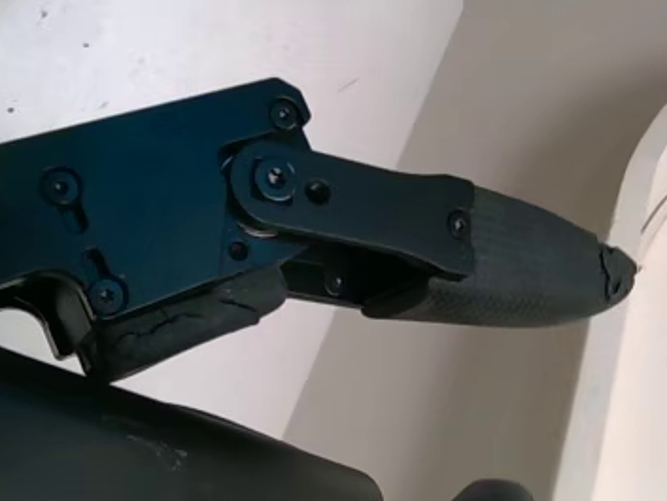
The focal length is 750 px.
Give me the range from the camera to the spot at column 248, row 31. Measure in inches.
18.4 inches or so.
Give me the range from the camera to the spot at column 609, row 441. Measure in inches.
29.5 inches or so.
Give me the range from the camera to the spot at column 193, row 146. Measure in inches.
3.5 inches or so.
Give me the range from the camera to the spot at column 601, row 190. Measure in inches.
35.5 inches or so.
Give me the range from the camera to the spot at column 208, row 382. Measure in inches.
21.7 inches or so.
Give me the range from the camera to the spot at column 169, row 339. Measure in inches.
3.4 inches or so.
